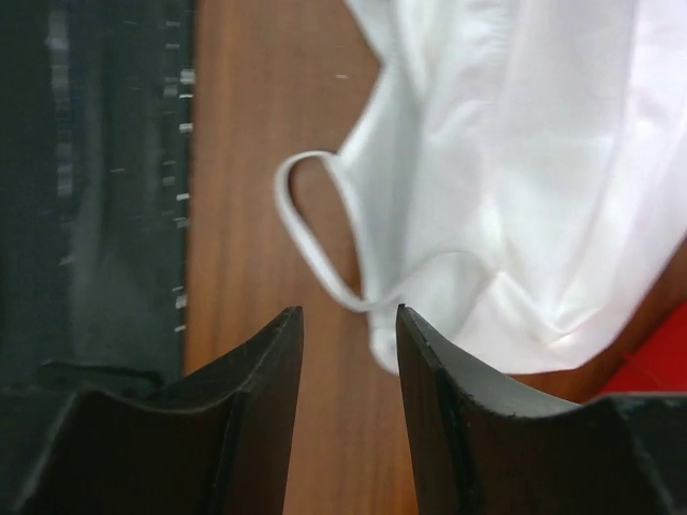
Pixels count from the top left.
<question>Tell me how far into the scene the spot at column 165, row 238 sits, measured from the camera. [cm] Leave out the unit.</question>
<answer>22.0</answer>
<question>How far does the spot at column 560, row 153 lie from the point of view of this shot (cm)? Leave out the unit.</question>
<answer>17.6</answer>
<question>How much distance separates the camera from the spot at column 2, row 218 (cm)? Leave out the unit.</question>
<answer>21.8</answer>
